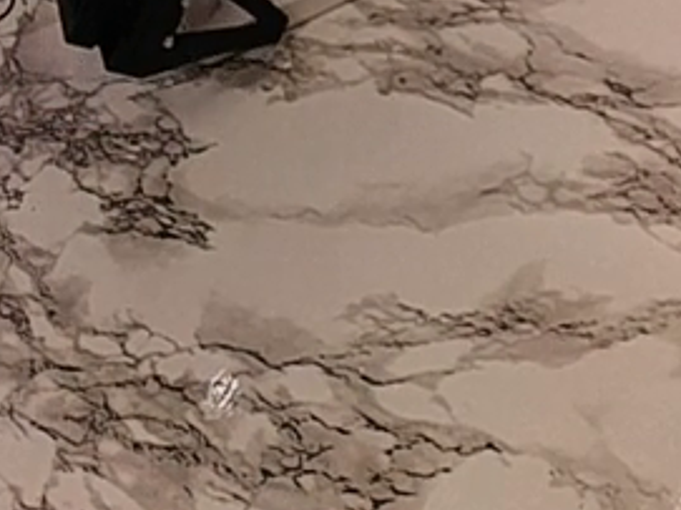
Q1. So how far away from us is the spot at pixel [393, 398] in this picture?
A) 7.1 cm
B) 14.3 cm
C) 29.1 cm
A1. C)

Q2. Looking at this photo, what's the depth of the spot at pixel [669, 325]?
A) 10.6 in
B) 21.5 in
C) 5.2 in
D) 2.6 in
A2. A)

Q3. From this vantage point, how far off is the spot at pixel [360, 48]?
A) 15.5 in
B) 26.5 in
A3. A)

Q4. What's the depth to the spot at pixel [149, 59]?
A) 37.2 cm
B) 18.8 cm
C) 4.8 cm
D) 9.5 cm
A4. A)

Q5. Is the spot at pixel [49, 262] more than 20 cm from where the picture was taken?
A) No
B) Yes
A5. B)

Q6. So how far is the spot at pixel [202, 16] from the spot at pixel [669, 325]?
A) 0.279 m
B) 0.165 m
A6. A)

